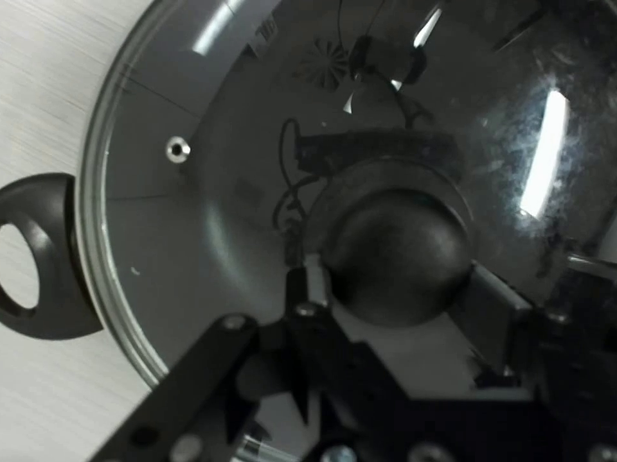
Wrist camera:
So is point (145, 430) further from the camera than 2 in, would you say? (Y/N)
Y
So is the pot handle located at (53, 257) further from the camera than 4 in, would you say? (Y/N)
Y
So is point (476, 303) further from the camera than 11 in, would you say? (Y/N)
N
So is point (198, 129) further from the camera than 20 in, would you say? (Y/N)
N
